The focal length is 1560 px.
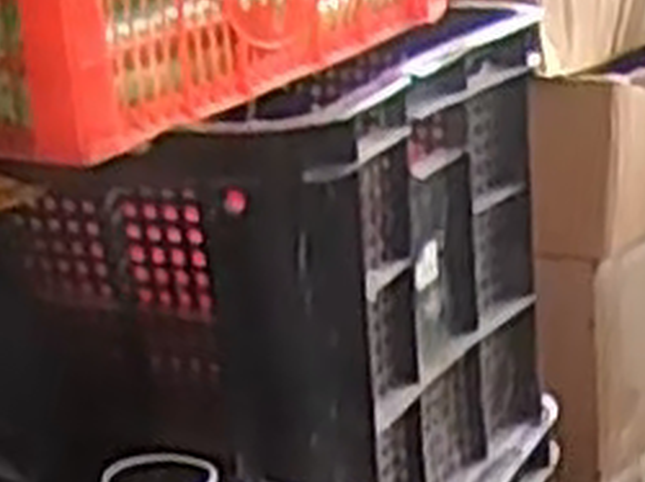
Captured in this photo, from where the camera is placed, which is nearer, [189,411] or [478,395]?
[189,411]

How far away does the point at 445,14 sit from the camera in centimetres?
111.7

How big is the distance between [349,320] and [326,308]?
0.02 meters

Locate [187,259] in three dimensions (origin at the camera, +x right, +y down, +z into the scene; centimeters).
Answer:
(-7.4, 1.0, 85.8)

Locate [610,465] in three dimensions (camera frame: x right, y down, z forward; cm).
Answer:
(31.5, 24.6, 170.1)

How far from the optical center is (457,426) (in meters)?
1.02

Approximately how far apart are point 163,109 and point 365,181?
0.12 metres

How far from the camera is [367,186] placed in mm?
853

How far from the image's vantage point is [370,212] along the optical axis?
2.841 feet

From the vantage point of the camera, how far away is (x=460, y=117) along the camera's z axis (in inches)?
38.02

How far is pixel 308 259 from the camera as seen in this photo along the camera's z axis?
2.708 ft

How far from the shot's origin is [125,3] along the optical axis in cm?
82.8

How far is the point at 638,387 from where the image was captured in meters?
1.72

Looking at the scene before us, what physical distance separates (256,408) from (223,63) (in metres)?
0.21

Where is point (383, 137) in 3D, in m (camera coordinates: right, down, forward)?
(0.033, -0.057, 0.867)

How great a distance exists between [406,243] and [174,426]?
0.601 feet

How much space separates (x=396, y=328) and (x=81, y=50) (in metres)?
0.26

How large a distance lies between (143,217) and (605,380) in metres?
0.92

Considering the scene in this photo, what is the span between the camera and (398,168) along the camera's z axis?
2.949 feet
